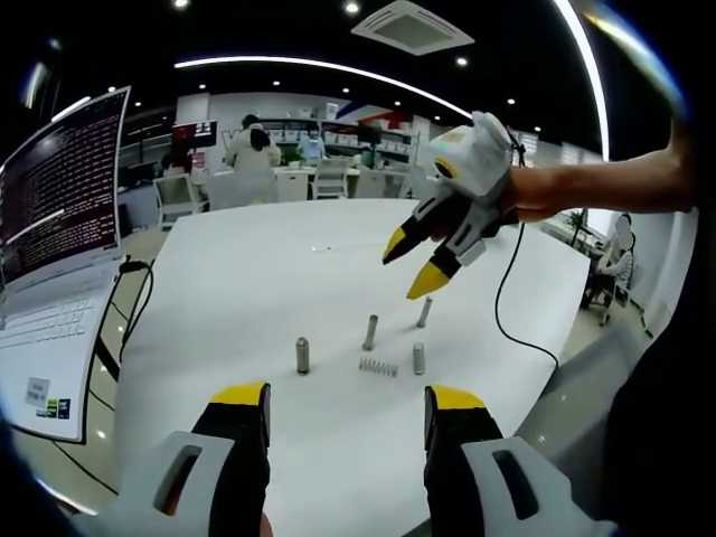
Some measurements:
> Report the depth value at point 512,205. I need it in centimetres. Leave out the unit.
19.4
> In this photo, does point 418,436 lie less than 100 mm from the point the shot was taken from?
no
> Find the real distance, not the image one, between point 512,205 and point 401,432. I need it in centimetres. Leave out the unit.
27.2
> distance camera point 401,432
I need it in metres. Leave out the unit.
0.221
